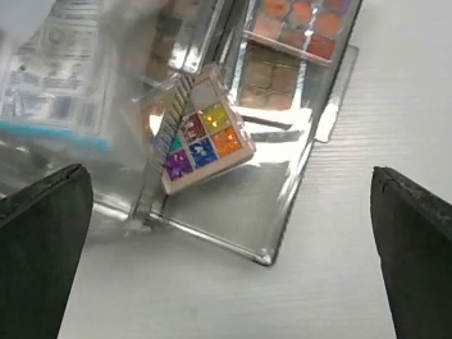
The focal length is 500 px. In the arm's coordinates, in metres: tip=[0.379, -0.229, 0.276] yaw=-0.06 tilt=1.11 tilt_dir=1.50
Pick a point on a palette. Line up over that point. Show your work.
Palette: at (300, 14)
Going straight down, the gripper lands at: (234, 215)
Gap right in the image: about 0.047 m
Gap up in the image: about 0.140 m
Image right, in the arm's axes = (cos(yaw), sin(yaw)) = (cos(-0.06), sin(-0.06)) = (0.998, -0.060)
Image up, in the arm's axes = (-sin(yaw), cos(yaw)) = (0.060, 0.998)
Move = gap right * image right + gap up * image up = 0.047 * (0.998, -0.060) + 0.140 * (0.060, 0.998) = (0.055, 0.137) m
New position = tip + move = (0.379, -0.229) + (0.055, 0.137) = (0.434, -0.092) m
Distance to move = sqrt(0.055^2 + 0.137^2) = 0.148 m
Already lined up (within 0.02 m)? 0.148 >= 0.02, so no
